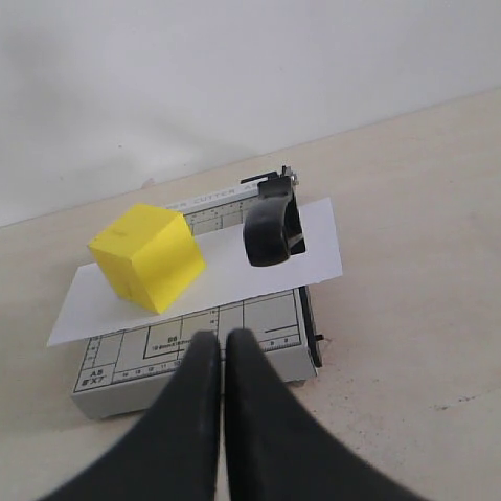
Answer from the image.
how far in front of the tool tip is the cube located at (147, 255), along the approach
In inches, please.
10 in

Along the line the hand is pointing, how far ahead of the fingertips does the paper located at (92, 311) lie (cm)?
29 cm

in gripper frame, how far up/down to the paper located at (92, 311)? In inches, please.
6 in down

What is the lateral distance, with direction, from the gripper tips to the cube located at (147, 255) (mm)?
55 mm left

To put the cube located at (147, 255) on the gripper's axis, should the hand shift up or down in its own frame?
Down

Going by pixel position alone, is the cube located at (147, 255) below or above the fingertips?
Above

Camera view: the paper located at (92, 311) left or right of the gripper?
Left

